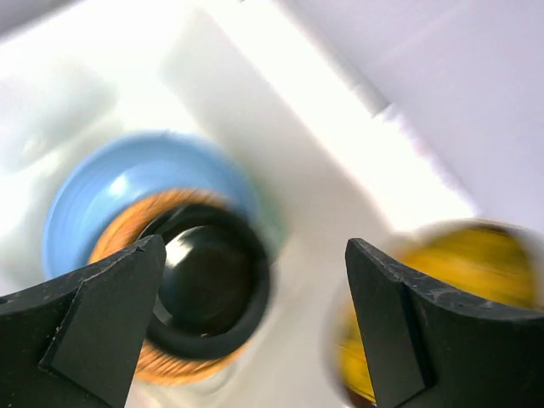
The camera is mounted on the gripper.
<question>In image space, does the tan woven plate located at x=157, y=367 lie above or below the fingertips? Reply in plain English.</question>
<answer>The tan woven plate located at x=157, y=367 appears below the fingertips in the image.</answer>
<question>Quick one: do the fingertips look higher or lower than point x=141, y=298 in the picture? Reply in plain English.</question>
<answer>In the picture, the fingertips appear higher than point x=141, y=298.</answer>
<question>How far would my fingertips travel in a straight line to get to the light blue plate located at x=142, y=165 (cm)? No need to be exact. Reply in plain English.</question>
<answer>Roughly 19 cm.</answer>
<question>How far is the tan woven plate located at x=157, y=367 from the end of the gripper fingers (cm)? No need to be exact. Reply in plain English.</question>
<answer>Around 20 cm, I'd say.</answer>
